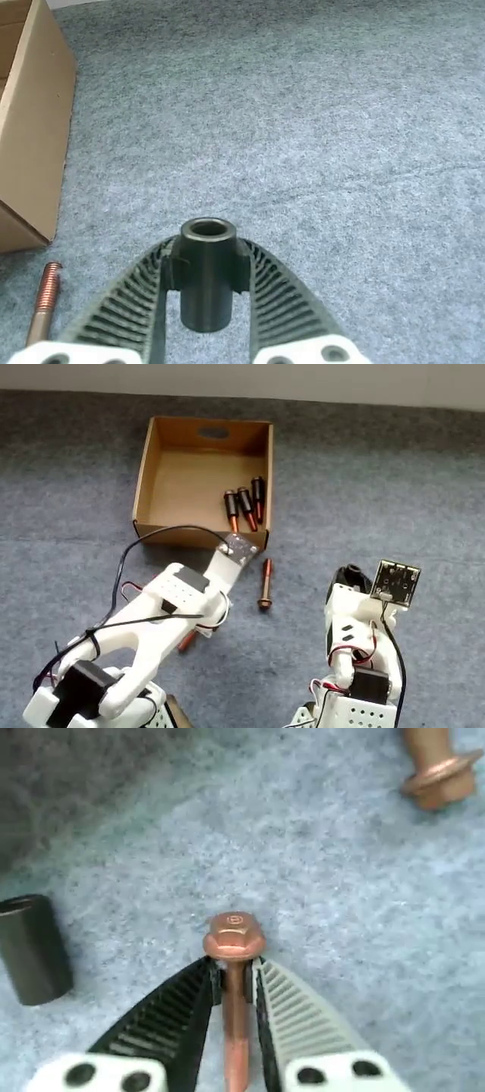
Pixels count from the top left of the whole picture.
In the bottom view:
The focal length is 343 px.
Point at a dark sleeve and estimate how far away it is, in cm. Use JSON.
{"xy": [34, 948], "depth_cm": 11.5}
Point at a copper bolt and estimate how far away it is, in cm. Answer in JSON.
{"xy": [236, 985], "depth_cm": 12.0}
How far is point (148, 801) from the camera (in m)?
0.106
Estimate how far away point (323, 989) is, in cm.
13.3
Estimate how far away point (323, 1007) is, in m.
0.094
